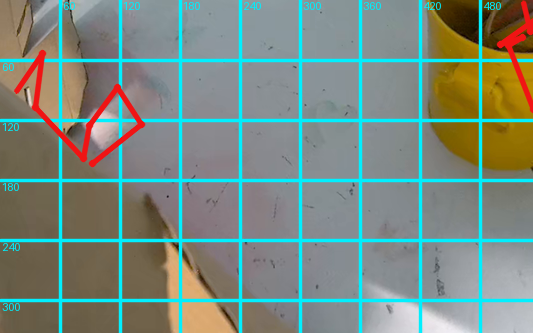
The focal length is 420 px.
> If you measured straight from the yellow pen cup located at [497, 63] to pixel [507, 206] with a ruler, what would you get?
4.4 in
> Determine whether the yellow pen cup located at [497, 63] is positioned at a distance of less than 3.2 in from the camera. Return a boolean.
false
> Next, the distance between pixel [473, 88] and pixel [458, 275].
4.5 in
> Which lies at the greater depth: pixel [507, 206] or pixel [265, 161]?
pixel [265, 161]
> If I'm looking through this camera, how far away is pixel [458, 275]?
10.2 in
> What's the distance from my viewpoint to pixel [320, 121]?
13.2 in
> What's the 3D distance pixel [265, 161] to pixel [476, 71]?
6.9 in
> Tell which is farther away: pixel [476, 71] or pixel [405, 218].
pixel [405, 218]
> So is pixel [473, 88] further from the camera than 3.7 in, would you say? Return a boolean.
true
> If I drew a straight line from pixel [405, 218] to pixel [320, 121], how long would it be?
3.8 in
